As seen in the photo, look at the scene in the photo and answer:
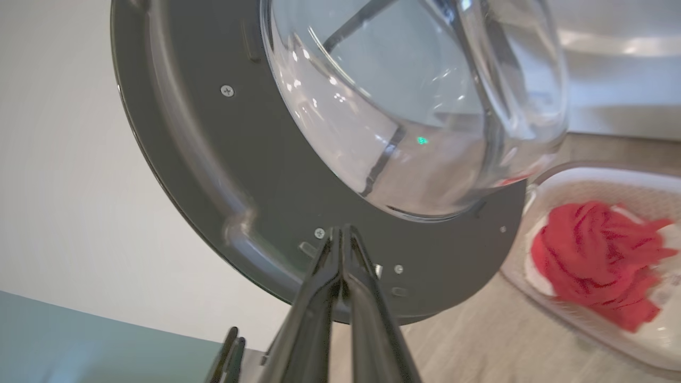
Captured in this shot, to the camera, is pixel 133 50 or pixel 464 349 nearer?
pixel 133 50

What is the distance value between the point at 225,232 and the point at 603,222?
0.556m

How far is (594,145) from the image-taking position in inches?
20.17

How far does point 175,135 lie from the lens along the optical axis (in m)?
0.129

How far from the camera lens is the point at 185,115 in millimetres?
132

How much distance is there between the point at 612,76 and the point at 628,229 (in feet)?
0.766

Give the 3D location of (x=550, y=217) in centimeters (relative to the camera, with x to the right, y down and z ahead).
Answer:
(36.5, 4.4, 43.9)

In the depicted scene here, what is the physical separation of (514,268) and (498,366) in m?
0.200

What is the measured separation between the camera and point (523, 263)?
1.522 ft

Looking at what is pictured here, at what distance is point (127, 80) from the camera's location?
11.9 centimetres

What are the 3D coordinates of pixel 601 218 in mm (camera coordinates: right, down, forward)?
(430, 44, 409)

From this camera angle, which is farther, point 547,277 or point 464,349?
point 464,349

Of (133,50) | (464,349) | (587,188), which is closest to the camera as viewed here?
(133,50)

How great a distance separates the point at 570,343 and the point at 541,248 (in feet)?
0.562

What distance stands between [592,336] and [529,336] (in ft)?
0.483

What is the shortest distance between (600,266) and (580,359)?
17.1 cm

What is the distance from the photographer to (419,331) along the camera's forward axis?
2.154 feet

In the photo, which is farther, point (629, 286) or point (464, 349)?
point (464, 349)

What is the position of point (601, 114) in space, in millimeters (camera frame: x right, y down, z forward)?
(452, -133, 427)

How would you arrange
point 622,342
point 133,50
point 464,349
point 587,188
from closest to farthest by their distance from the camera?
point 133,50 < point 622,342 < point 587,188 < point 464,349

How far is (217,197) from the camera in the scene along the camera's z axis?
0.449ft

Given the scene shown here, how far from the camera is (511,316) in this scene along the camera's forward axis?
515 millimetres

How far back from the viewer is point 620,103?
384 mm
